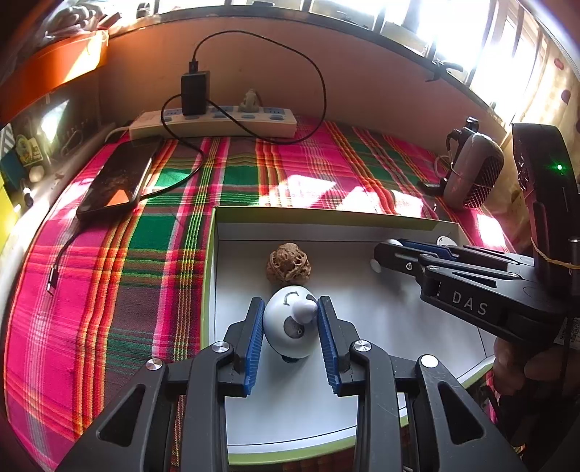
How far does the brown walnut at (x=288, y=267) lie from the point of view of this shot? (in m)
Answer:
0.14
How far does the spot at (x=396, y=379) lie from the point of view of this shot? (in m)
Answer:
0.06
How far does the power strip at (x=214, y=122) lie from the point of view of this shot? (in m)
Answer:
0.26
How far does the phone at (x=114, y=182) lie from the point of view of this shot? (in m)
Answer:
0.17
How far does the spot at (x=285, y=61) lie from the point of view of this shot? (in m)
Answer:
0.30
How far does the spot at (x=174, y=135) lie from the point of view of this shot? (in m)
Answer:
0.25
